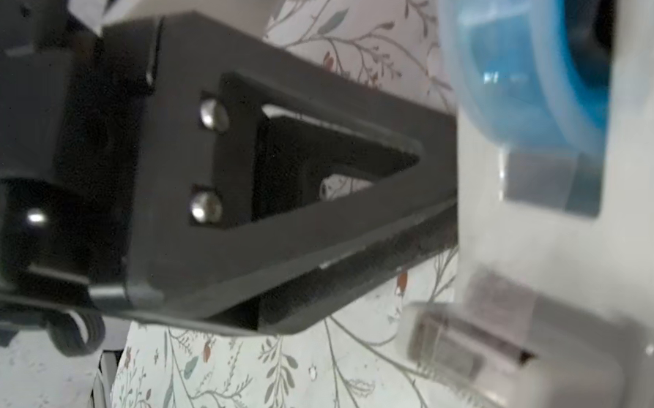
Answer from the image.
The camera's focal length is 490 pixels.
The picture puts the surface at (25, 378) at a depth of 526 millimetres.
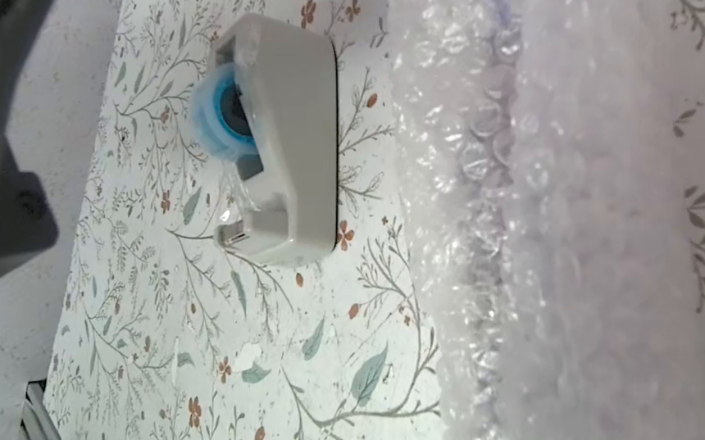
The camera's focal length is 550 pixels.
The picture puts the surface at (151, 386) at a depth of 443 millimetres.
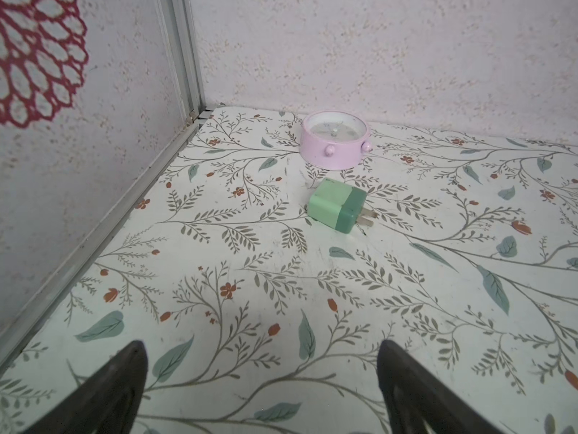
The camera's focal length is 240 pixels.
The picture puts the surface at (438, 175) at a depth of 293 millimetres.
